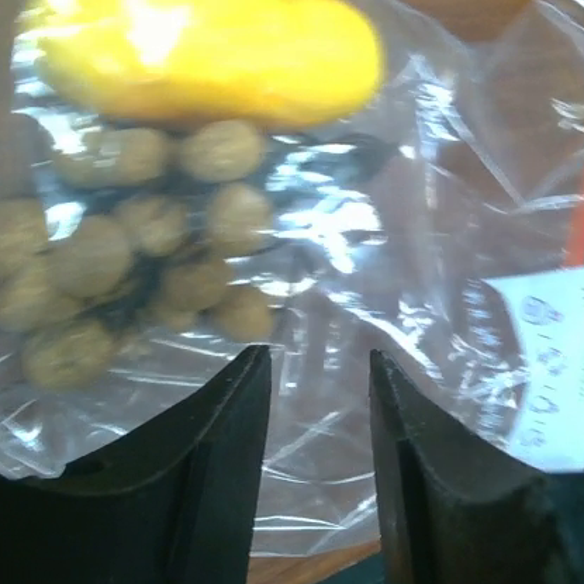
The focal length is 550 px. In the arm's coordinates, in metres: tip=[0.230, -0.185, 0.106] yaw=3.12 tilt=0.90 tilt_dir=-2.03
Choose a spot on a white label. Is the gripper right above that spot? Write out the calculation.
White label: pixel (566, 365)
Where the gripper would land: (235, 322)
Error right in the picture ≈ 0.097 m
Error up in the picture ≈ -0.012 m
Picture right, in the arm's axes = (cos(yaw), sin(yaw)) = (cos(3.12), sin(3.12)) = (-1.000, 0.022)
Picture up, in the arm's axes = (-sin(yaw), cos(yaw)) = (-0.022, -1.000)
Move = error right · picture right + error up · picture up = 0.097 · (-1.000, 0.022) + (-0.012) · (-0.022, -1.000) = (-0.097, 0.014) m
New position = tip + move = (0.230, -0.185) + (-0.097, 0.014) = (0.133, -0.171) m
Distance to move = √((-0.097)² + 0.014²) = 0.098 m
Lined up (within 0.02 m)? 0.098 ≥ 0.02, so no
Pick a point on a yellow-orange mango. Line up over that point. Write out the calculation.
Yellow-orange mango: pixel (207, 45)
Where the gripper would land: (235, 322)
Error right in the picture ≈ -0.021 m
Error up in the picture ≈ 0.091 m
Picture right, in the arm's axes = (cos(yaw), sin(yaw)) = (cos(3.12), sin(3.12)) = (-1.000, 0.022)
Picture up, in the arm's axes = (-sin(yaw), cos(yaw)) = (-0.022, -1.000)
Move = error right · picture right + error up · picture up = -0.021 · (-1.000, 0.022) + 0.091 · (-0.022, -1.000) = (0.019, -0.091) m
New position = tip + move = (0.230, -0.185) + (0.019, -0.091) = (0.249, -0.276) m
Distance to move = √(0.019² + (-0.091)²) = 0.093 m
Already lined up (within 0.02 m)? 0.093 ≥ 0.02, so no
